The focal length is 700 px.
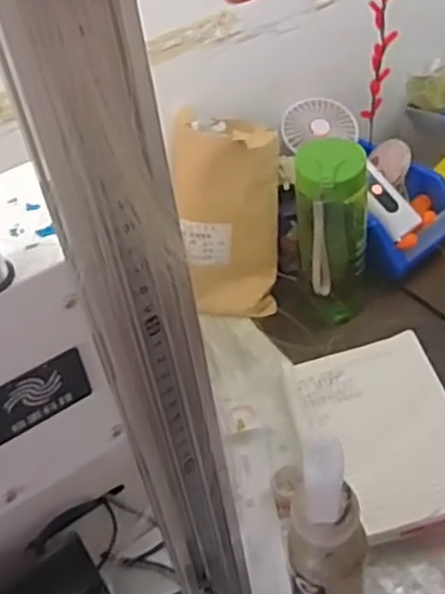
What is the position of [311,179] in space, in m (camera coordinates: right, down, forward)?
(0.083, -0.109, 0.638)

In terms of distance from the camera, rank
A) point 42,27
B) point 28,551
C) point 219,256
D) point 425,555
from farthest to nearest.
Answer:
1. point 219,256
2. point 425,555
3. point 28,551
4. point 42,27

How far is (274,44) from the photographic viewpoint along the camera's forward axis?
0.780 m

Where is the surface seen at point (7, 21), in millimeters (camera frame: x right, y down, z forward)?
(-56, -72, 180)

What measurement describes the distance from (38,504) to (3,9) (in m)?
0.403

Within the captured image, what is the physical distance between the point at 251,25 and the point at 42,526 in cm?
54.9

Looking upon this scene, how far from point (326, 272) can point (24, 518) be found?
0.357m

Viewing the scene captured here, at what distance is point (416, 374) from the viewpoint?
0.660 meters

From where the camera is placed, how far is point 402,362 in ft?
2.218

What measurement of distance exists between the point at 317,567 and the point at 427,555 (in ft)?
0.561

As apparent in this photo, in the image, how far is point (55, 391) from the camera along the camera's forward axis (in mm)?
392

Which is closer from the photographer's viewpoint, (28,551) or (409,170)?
(28,551)

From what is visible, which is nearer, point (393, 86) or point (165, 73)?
point (165, 73)

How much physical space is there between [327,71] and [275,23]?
96mm

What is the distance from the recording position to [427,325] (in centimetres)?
74.0

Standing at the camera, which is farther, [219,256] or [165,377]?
[219,256]

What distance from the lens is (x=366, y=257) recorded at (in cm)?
73.5

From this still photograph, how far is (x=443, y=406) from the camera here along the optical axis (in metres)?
0.628

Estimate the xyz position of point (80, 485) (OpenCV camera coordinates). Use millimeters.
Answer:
(-103, 137, 524)

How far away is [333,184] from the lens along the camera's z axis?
622 millimetres

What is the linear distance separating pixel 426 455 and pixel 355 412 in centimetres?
7.5

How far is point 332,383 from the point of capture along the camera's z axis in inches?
26.68

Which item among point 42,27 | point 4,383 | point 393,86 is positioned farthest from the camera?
point 393,86
